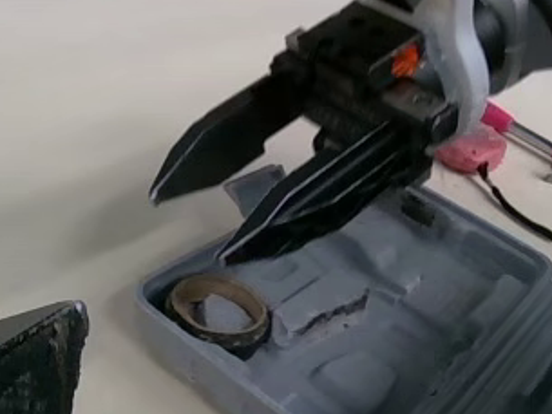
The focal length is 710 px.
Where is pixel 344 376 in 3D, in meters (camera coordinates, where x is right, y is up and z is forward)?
(0.027, -0.066, 0.270)

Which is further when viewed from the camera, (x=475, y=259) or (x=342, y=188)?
(x=475, y=259)

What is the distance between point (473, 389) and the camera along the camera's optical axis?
27.0 cm

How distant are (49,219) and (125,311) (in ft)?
0.228

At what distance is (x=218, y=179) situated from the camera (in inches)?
10.83

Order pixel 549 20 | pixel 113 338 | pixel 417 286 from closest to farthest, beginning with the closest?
pixel 549 20, pixel 113 338, pixel 417 286

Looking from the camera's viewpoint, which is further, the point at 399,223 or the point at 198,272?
the point at 399,223

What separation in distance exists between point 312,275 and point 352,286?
0.018 meters

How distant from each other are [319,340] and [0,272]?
0.434ft

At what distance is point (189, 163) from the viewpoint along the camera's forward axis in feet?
0.852

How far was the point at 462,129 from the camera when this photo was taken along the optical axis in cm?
25.0

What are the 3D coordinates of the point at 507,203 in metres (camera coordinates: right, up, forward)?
(0.141, 0.001, 0.435)

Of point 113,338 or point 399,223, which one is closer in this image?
point 113,338

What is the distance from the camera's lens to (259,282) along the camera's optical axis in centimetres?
30.0

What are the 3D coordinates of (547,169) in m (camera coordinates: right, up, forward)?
(0.190, 0.026, 0.502)

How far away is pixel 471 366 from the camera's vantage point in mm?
280

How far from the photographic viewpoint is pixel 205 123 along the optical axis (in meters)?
0.261

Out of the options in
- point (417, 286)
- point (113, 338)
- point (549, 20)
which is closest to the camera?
point (549, 20)

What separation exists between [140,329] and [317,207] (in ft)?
0.293

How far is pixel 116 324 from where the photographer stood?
27.6 centimetres

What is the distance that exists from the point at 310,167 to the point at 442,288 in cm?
12.4

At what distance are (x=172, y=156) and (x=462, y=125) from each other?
0.337 feet

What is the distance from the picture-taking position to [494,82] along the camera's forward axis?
0.955 feet
